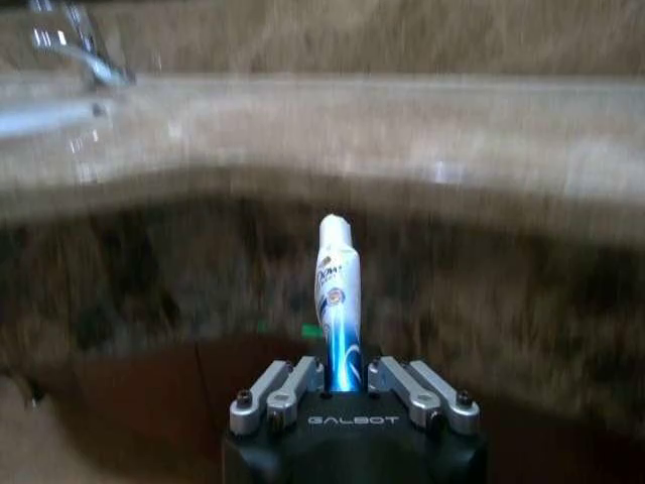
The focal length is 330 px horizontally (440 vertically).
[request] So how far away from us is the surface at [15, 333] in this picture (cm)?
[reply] 42
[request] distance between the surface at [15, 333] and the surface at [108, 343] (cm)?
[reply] 11
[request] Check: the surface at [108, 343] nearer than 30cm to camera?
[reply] no
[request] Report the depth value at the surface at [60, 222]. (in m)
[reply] 0.36
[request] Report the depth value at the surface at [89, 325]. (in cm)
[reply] 43
